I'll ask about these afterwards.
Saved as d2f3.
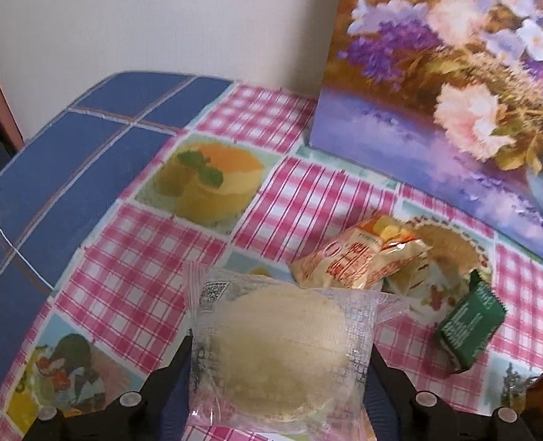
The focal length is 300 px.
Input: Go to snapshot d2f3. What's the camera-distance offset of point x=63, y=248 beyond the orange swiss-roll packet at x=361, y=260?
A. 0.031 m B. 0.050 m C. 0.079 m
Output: B.
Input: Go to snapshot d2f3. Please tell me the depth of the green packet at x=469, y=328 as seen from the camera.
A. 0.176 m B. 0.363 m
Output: A.
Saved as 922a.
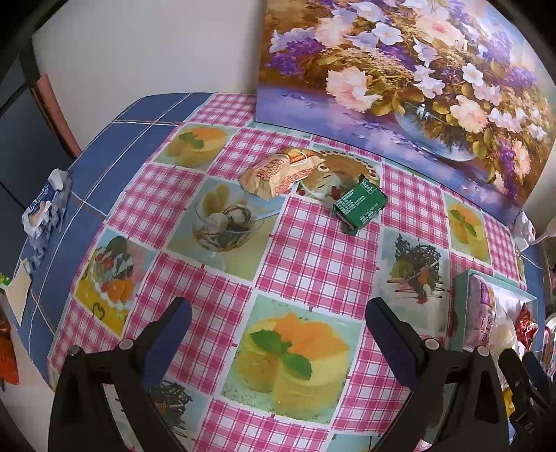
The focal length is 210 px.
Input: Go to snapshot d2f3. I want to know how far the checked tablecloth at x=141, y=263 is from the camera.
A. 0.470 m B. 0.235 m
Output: B.
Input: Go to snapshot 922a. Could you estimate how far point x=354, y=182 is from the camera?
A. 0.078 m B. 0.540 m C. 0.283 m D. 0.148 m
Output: C.
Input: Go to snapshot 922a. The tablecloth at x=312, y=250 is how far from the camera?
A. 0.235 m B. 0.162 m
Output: A.
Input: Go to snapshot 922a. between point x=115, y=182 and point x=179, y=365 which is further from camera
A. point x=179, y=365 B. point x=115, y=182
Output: B.
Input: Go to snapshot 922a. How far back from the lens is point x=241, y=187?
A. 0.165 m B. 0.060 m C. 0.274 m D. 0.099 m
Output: C.
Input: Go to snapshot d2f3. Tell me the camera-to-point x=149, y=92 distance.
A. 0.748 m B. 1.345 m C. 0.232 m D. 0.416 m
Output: D.
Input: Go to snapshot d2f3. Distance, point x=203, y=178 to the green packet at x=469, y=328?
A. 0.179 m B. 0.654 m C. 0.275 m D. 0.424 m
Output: C.
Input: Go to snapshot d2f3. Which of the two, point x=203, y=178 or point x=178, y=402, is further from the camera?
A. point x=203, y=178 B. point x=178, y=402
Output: A.
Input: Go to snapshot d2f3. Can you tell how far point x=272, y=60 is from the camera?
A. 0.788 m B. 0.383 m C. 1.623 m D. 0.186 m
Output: B.
